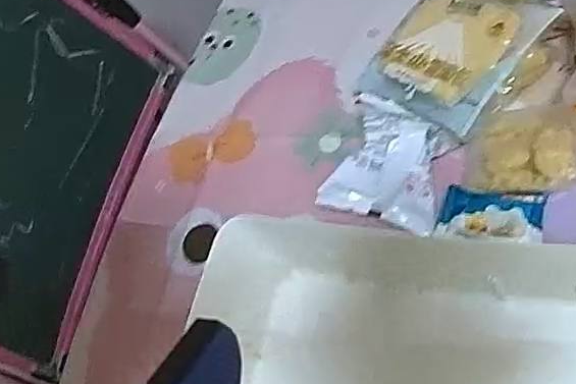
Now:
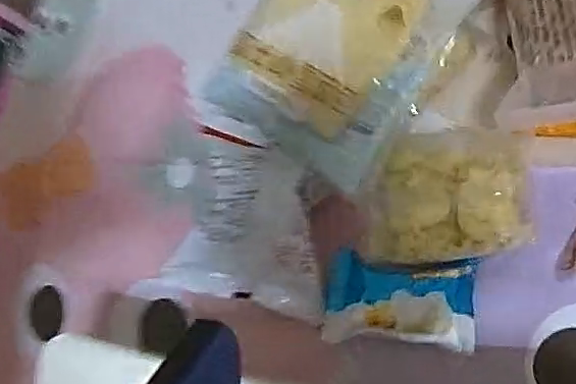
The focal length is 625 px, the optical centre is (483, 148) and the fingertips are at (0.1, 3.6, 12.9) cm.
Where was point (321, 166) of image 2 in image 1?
[443, 122]
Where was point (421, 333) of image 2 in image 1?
[504, 236]
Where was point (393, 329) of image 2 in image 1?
[484, 232]
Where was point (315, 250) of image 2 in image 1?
[431, 181]
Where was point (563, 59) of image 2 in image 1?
out of view
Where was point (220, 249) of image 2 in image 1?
[366, 173]
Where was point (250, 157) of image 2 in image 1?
[391, 116]
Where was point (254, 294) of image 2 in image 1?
[382, 213]
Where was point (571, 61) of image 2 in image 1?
out of view
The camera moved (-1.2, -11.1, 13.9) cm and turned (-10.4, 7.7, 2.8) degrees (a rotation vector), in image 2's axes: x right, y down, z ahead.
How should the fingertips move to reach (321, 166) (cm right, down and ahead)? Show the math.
In image 1: (443, 122)
Lens distortion: small
With the camera's turn undone = (443, 122) rotated by (10.4, -7.7, -2.8) degrees = (351, 9)
Disparity in y = 9 − 166 = -157 px
Pixels from centre = 9 − 148 = -139 px
Depth = (focal length × move down − pixels from centre × move ahead) ÷ disparity = (625 × (-11.1) − (-139) × 13.9) ÷ (-157) = (-6937.5 − (-1932.1)) ÷ (-157) = -5005.4 ÷ (-157) = 31.9 cm
Right of the camera ≈ -8.4 cm
Down from the camera ≈ 1.0 cm
Offset = (right, down, depth) − fingertips = (-8.4, 1.0, 31.9) − (0.1, 3.6, 12.9) = (-8.5, -2.6, 19.0) cm
If I closed now, would that point be between the fingertips? no
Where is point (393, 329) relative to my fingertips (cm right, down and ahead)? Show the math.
In image 1: (484, 232)
Lens distortion: small
With the camera's turn undone = (484, 232) rotated by (10.4, -7.7, -2.8) degrees = (401, 120)
Disparity in y = 120 − 329 = -209 px
Pixels from centre = 120 − 148 = -28 px
Depth = (focal length × move down − pixels from centre × move ahead) ÷ disparity = (625 × (-11.1) − (-28) × 13.9) ÷ (-209) = (-6937.5 − (-389.2)) ÷ (-209) = -6548.3 ÷ (-209) = 31.3 cm
Right of the camera ≈ -4.7 cm
Down from the camera ≈ 9.4 cm
Offset = (right, down, depth) − fingertips = (-4.7, 9.4, 31.3) − (0.1, 3.6, 12.9) = (-4.8, 5.8, 18.4) cm
If I closed now, would that point be between the fingertips? no
